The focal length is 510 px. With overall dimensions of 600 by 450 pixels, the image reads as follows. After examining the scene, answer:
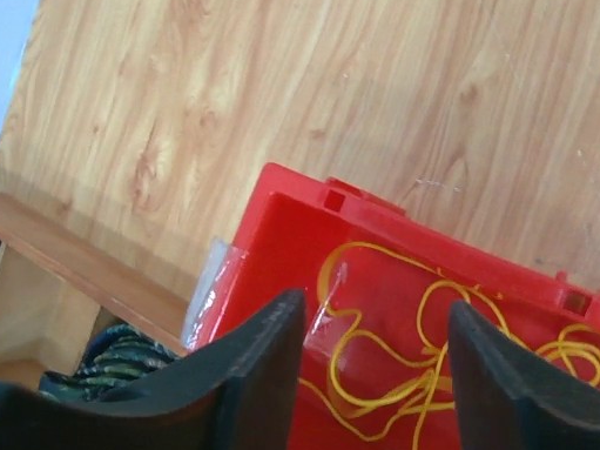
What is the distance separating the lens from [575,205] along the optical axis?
0.691ft

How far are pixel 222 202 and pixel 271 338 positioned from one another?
207 millimetres

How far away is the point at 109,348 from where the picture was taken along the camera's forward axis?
0.903 ft

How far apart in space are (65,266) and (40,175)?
0.119m

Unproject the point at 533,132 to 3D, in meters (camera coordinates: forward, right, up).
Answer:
(0.223, 0.108, 0.043)

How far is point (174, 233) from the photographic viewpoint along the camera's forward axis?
1.061 feet

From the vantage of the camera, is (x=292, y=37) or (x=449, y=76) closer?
(x=449, y=76)

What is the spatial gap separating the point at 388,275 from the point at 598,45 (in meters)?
0.144

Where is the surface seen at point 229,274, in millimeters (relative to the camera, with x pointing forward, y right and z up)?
(203, -27, -19)

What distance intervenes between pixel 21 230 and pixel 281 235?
0.202 m

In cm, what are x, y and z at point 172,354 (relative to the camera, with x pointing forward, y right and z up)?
(25.9, -6.2, -6.4)

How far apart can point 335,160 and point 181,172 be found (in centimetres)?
10.4

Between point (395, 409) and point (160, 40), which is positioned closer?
point (395, 409)

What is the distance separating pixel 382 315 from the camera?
24.8cm

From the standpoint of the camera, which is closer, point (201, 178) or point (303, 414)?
point (303, 414)

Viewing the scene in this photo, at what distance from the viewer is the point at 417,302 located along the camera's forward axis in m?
0.239

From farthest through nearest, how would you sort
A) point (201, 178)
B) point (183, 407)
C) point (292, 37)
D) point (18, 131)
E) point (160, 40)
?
point (18, 131) > point (160, 40) > point (201, 178) > point (292, 37) > point (183, 407)

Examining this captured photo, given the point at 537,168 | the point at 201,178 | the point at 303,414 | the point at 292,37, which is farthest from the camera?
the point at 201,178

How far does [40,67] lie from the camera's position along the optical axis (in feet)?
1.311

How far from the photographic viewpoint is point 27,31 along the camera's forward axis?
1.340ft

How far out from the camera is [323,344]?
26.2cm

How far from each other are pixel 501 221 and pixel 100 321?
210 millimetres

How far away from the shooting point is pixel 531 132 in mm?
224
